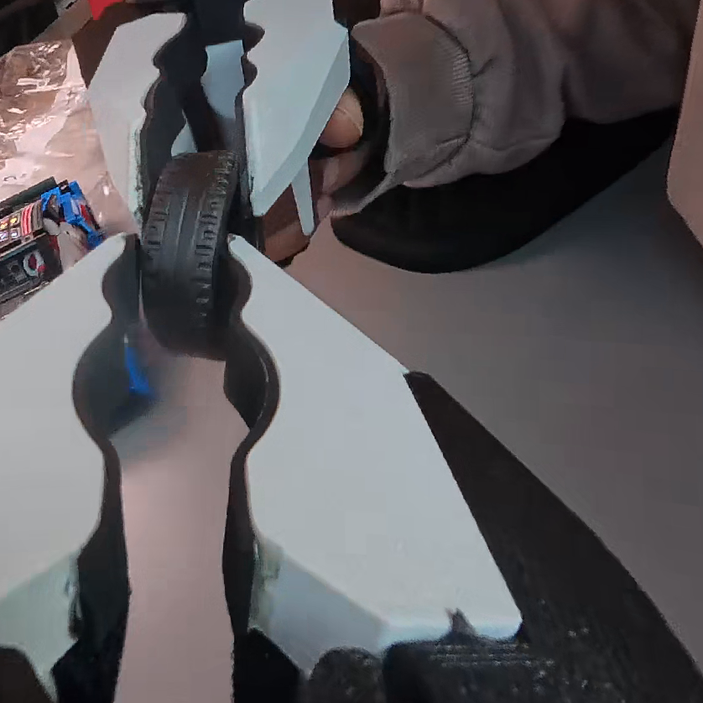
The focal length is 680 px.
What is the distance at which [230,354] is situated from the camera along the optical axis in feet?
0.36

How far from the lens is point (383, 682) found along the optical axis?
67 millimetres

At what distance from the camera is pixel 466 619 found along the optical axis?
0.07 m

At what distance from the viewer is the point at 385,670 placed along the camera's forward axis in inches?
2.67

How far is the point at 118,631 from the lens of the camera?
0.24 m

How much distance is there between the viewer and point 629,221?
364 millimetres

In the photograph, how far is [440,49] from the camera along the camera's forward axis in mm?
325
